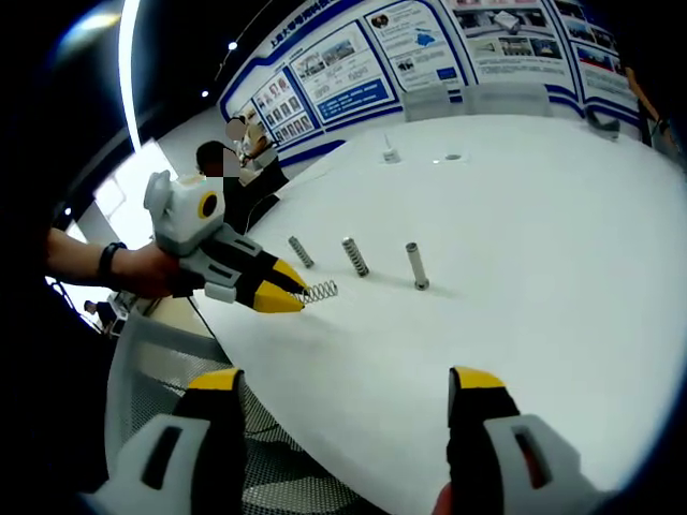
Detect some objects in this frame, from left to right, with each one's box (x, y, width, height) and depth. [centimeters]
1. blue white poster board: [252, 71, 63, 73]; 261.3 cm
2. small white object: [383, 134, 17, 30]; 53.4 cm
3. gray mesh chair: [401, 85, 52, 37]; 145.6 cm

